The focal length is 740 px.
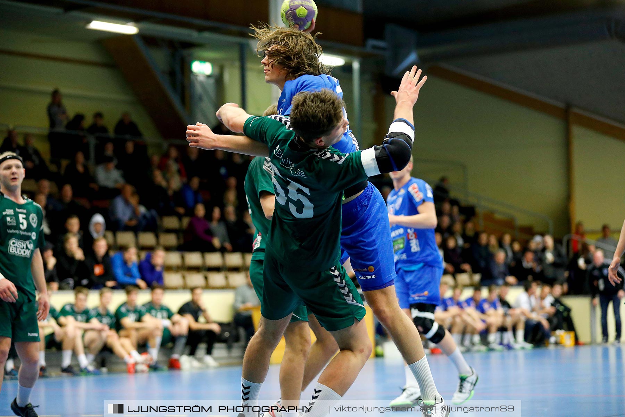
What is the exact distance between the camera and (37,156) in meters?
15.3

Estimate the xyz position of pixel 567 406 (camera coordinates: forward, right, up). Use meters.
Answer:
(5.66, 1.95, -1.51)

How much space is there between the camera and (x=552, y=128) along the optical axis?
84.1 ft

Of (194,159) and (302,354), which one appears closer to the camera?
(302,354)

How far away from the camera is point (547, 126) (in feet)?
84.3

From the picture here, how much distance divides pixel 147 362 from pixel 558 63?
1739 centimetres

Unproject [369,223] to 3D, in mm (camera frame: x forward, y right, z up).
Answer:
(4348, 336, -89)

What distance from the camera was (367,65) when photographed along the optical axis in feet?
77.6

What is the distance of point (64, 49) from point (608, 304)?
50.4ft

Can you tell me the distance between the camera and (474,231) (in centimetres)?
2133

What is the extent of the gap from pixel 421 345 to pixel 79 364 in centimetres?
824

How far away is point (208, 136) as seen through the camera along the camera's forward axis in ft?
12.8

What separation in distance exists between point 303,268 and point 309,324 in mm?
1111

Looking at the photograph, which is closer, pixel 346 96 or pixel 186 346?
pixel 186 346

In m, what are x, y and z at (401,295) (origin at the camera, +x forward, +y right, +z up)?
(6.95, 0.84, -0.82)

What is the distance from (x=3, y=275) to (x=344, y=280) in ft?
9.70

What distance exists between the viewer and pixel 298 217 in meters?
3.71

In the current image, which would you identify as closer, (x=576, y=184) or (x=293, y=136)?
(x=293, y=136)

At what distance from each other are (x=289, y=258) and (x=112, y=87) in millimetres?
17889

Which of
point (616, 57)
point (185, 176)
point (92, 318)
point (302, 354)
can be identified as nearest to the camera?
point (302, 354)

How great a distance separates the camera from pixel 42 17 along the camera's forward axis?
1588cm

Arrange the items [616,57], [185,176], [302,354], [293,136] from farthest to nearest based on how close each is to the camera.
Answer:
[616,57] → [185,176] → [302,354] → [293,136]

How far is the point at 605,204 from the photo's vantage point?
24.8m
